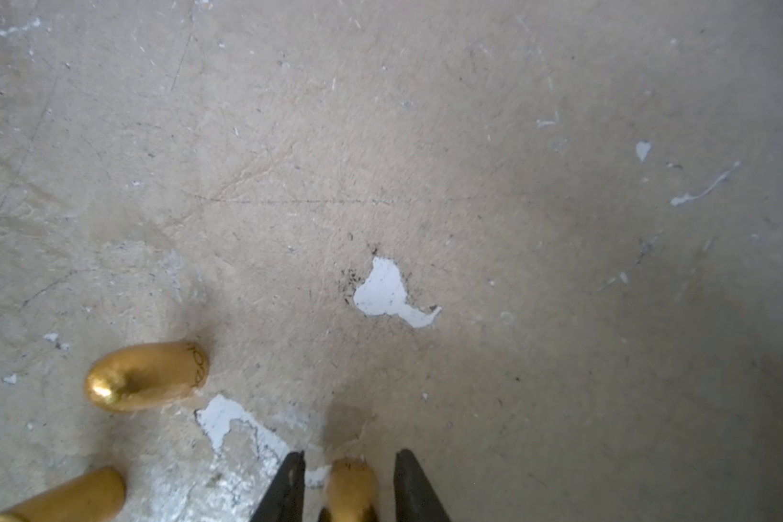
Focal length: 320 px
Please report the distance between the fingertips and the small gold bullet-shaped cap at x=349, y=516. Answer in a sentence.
The gap is 13 mm.
